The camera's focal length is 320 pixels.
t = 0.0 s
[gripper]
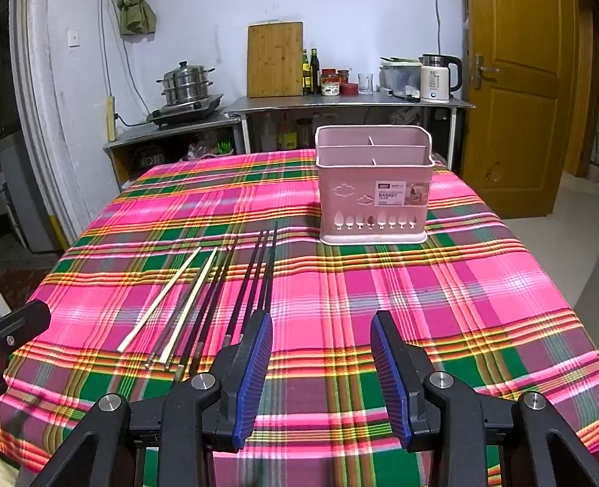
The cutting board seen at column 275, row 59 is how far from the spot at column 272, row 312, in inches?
65.6
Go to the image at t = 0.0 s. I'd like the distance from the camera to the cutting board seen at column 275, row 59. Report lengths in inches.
62.3
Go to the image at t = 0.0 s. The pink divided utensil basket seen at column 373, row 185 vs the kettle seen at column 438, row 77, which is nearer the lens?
pink divided utensil basket
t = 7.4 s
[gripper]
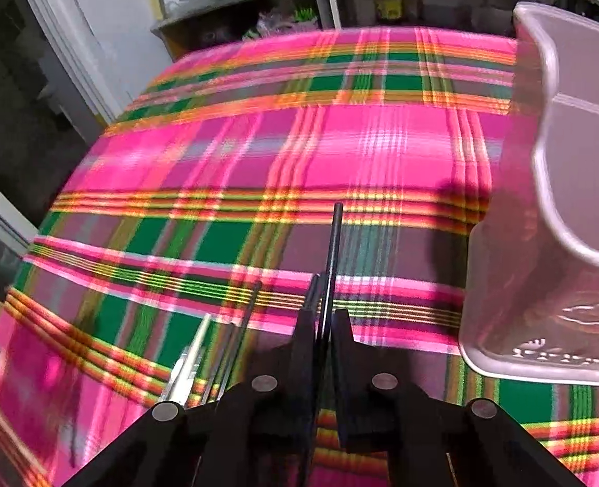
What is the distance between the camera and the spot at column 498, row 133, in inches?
8.6
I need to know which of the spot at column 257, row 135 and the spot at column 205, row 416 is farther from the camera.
spot at column 257, row 135
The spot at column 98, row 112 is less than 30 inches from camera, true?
no
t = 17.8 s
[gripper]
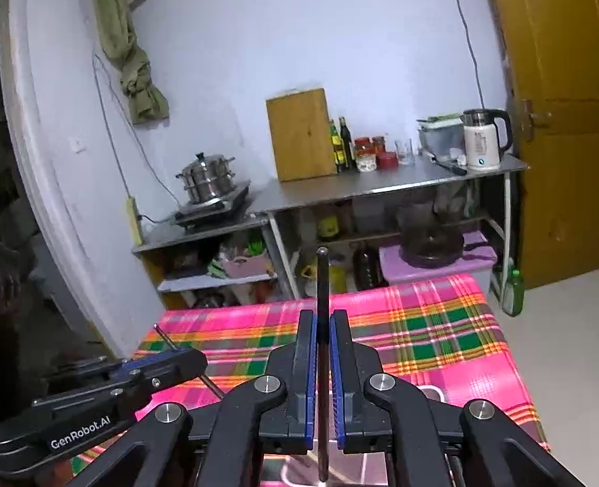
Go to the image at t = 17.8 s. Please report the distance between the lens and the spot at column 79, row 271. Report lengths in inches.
46.7
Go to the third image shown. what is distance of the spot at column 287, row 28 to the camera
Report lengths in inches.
54.4
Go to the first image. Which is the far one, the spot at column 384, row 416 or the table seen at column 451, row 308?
table seen at column 451, row 308
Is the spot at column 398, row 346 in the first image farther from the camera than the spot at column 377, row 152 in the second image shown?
no
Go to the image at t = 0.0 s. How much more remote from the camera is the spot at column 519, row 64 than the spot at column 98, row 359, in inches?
36.8
